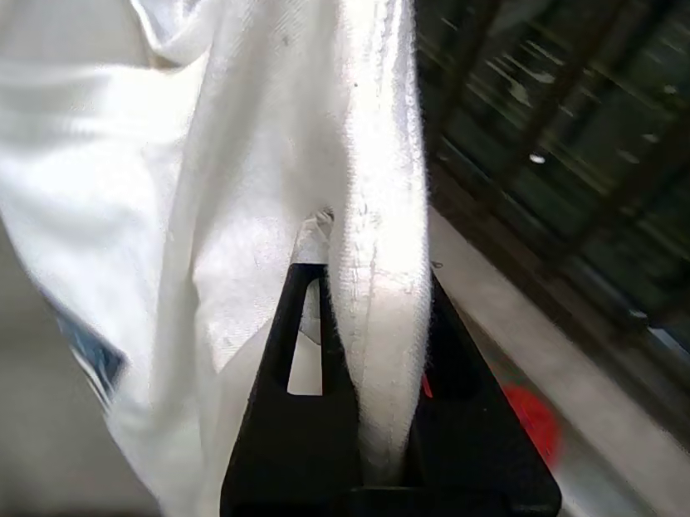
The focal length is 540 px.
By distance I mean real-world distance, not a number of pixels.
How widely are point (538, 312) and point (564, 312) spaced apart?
0.03 metres

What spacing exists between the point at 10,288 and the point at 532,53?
0.92m

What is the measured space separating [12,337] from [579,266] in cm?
88.7

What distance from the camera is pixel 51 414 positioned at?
0.80 metres

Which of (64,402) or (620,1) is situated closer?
(620,1)

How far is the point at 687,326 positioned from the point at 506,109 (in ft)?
1.11

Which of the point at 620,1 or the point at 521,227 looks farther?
the point at 521,227

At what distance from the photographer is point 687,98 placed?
540 millimetres

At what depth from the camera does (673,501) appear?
632 mm

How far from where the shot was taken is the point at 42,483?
2.444 feet

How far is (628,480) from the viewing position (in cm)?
64.3

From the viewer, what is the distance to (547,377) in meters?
0.70

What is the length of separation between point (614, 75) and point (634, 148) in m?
0.09

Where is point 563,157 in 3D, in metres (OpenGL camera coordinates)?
(0.270, 0.126, -0.681)

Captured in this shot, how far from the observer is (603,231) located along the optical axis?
0.68 m

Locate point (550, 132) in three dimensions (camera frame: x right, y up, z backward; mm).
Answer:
(252, 156, -677)

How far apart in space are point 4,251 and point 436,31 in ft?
2.81

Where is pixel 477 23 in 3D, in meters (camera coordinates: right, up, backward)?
(0.164, 0.294, -0.676)

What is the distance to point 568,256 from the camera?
2.373ft

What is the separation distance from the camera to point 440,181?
0.82 metres
